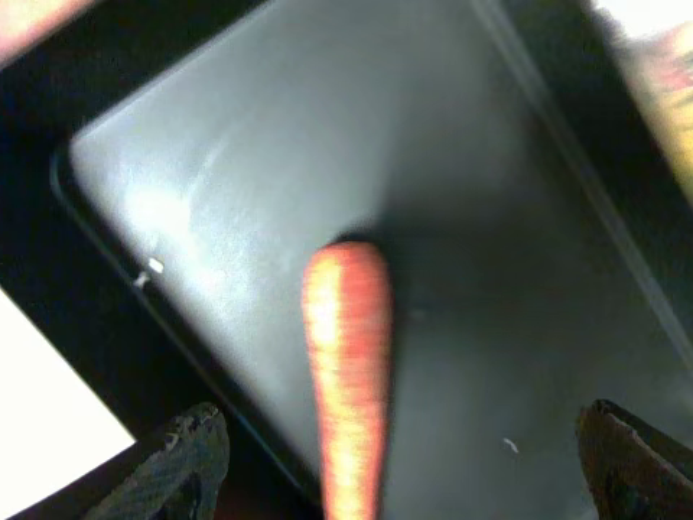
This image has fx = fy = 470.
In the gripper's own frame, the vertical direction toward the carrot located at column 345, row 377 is down.
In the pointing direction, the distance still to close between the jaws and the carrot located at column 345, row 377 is 5.9 cm.
